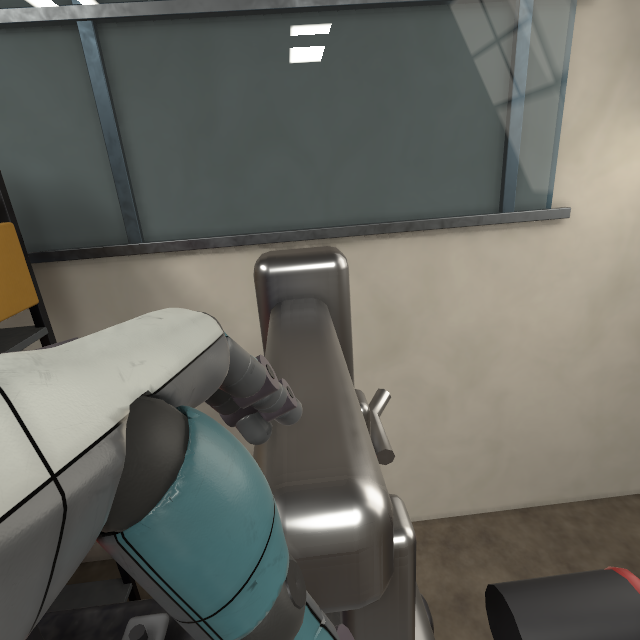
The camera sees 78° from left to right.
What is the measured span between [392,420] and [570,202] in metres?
1.405

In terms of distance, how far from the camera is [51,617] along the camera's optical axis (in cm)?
103.7

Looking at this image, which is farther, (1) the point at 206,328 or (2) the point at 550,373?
(2) the point at 550,373

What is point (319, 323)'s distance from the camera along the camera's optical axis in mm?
526

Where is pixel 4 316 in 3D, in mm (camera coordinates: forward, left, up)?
(1200, 968, 11)

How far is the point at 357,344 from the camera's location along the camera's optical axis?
201.2 cm

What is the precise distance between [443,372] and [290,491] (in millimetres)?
1993

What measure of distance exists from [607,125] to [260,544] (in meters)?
2.300

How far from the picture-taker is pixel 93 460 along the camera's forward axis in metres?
0.073

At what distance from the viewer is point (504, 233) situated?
187.9cm

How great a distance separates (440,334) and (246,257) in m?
1.057

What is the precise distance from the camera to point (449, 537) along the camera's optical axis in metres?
2.328

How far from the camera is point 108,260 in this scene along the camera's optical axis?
177.2 cm

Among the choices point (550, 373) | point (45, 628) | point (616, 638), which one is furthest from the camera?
point (550, 373)

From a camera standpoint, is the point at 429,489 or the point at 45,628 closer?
the point at 45,628

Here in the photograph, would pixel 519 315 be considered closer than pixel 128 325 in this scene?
No

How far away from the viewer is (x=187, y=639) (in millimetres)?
963

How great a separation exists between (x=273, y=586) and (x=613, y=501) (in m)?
3.223

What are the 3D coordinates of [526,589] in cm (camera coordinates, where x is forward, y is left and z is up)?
(43.0, -22.7, -29.6)

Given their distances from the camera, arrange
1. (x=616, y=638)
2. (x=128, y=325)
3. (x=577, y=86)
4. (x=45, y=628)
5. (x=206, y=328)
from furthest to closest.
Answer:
1. (x=577, y=86)
2. (x=45, y=628)
3. (x=616, y=638)
4. (x=206, y=328)
5. (x=128, y=325)

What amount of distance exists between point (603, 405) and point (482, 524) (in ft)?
3.299

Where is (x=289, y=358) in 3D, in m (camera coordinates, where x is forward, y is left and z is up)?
(0.426, 0.033, -0.042)

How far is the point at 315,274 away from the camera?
0.625 metres
